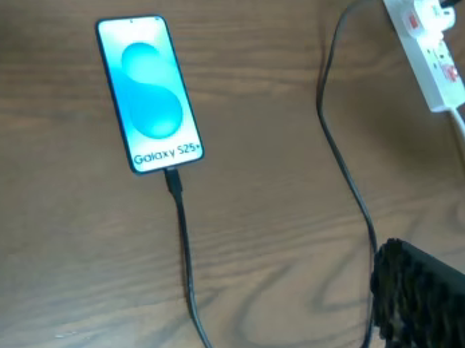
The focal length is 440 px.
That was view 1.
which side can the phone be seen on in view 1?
Left.

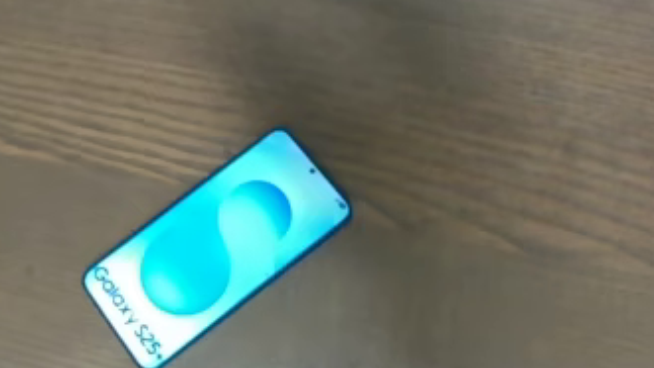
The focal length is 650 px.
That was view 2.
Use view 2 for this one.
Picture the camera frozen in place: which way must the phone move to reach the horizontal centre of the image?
Right.

